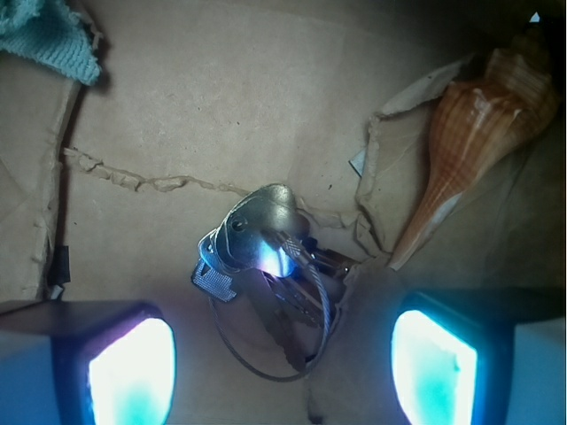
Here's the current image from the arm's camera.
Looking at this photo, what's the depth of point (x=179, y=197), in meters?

0.100 m

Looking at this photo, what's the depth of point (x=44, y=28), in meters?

0.075 m

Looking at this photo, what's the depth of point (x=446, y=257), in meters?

0.105 m

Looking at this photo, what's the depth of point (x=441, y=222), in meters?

0.103 m

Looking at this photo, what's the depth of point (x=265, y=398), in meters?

0.110 m

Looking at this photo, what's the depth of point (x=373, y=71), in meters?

0.096 m

